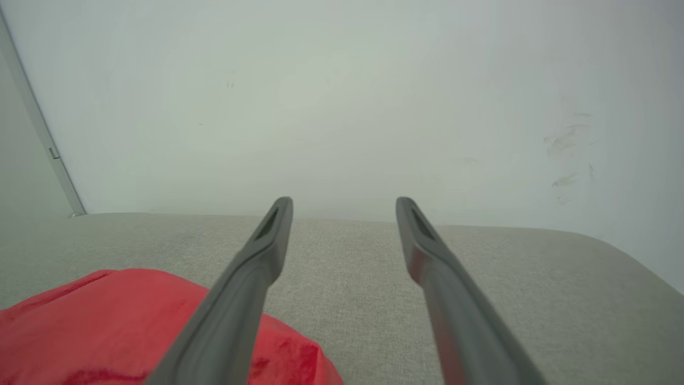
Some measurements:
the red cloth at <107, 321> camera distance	220 mm
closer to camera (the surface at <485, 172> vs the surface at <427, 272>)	The surface at <427, 272>
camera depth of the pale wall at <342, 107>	578 mm
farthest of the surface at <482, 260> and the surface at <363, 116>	The surface at <363, 116>
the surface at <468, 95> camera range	530 mm
